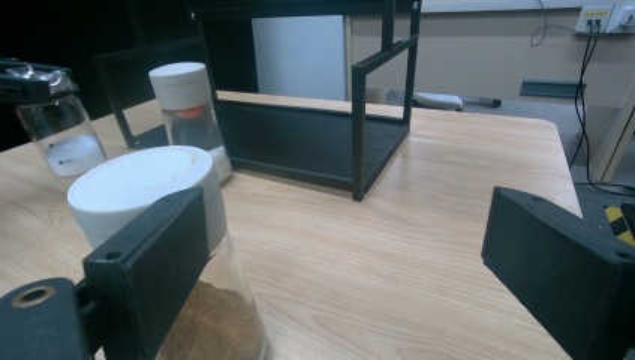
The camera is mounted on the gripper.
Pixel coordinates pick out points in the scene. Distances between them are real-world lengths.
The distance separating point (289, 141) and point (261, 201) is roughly 0.150 m.
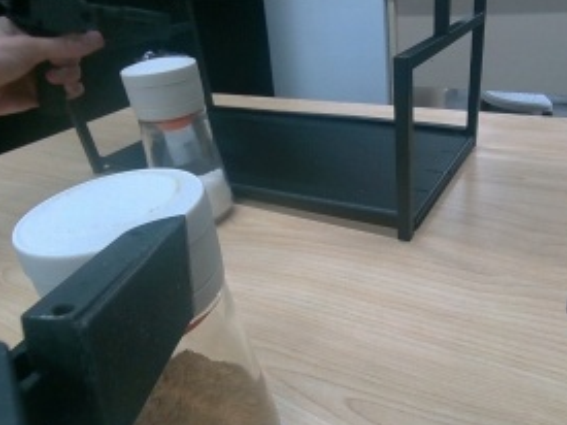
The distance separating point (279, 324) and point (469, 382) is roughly 0.128 m.
